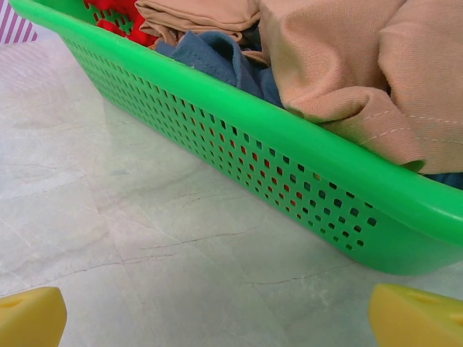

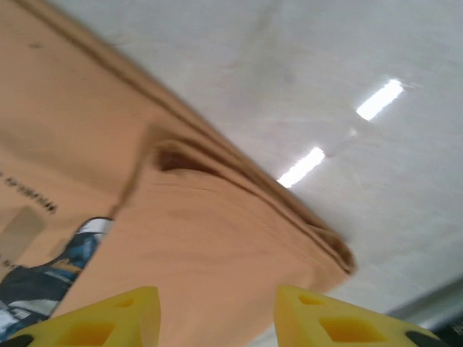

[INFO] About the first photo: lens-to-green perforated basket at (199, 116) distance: 16.0cm
